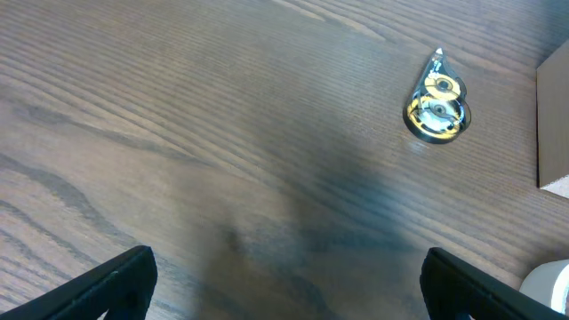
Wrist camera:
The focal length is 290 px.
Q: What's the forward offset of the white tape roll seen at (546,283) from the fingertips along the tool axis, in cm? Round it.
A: 4 cm
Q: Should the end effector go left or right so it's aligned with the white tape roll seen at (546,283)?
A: right
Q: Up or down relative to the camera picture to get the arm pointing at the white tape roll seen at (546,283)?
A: down
